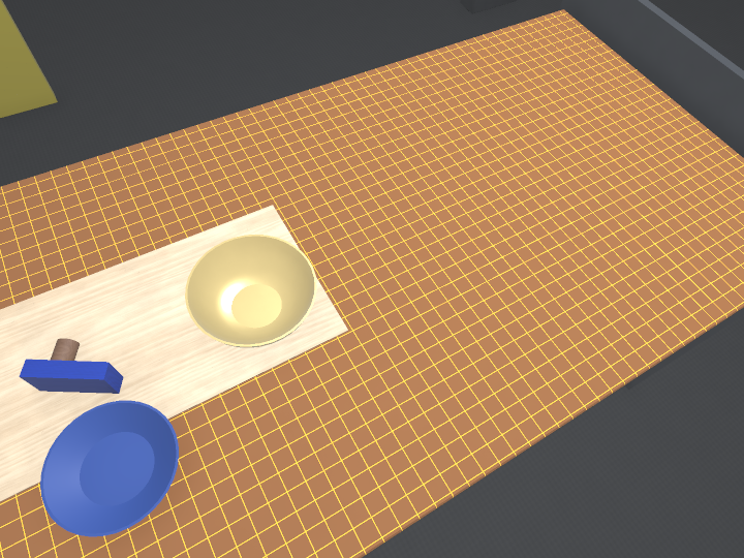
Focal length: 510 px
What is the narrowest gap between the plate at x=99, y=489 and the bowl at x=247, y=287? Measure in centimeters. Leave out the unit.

10.4

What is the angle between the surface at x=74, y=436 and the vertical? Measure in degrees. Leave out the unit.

53

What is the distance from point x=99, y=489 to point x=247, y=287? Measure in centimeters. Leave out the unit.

30.0

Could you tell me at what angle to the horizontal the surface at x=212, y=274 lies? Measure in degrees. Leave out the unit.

56

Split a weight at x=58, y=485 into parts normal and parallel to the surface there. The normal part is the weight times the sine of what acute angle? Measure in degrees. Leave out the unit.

53

